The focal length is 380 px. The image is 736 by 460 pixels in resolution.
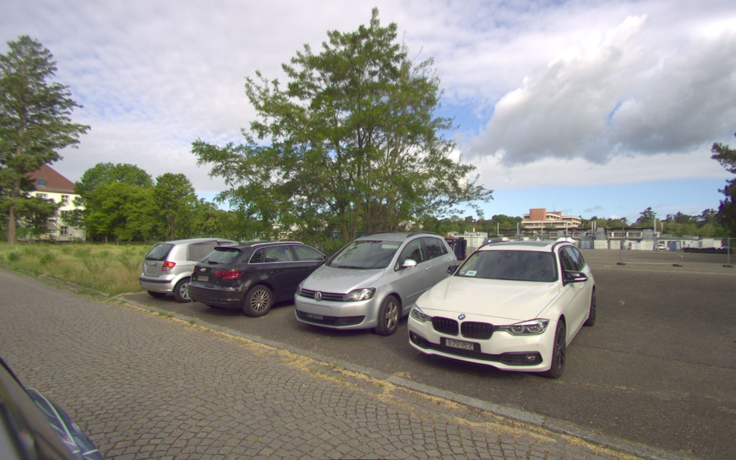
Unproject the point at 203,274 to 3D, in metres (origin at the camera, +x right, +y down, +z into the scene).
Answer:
(-3.08, 0.86, 7.42)

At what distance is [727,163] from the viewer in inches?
1416

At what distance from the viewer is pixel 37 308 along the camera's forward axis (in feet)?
27.9

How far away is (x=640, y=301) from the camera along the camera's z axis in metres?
8.56

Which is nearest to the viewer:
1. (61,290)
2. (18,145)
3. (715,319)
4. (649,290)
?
(715,319)

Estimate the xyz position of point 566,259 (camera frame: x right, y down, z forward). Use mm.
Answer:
(2856, 420, 5351)

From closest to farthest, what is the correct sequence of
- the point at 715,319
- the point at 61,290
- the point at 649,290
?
the point at 715,319 → the point at 649,290 → the point at 61,290

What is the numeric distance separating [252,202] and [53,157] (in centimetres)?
5778

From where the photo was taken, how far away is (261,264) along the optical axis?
25.0 feet

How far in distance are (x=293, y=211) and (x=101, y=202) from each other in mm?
69250

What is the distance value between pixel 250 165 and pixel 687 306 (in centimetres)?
1263

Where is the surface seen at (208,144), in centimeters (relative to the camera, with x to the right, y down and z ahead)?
(-548, -293, 1367)

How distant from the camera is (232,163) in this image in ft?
44.8

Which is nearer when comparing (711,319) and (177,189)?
(711,319)

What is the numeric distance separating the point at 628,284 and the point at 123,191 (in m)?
76.9

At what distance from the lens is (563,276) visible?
5.14m

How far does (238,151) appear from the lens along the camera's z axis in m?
13.2

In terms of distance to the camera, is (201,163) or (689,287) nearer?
(689,287)

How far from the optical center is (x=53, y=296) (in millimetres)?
10452

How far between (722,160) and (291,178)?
4362 centimetres

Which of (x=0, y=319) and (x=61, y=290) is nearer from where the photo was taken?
(x=0, y=319)

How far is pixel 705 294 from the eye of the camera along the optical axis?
9438mm

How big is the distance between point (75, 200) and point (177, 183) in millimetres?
36836
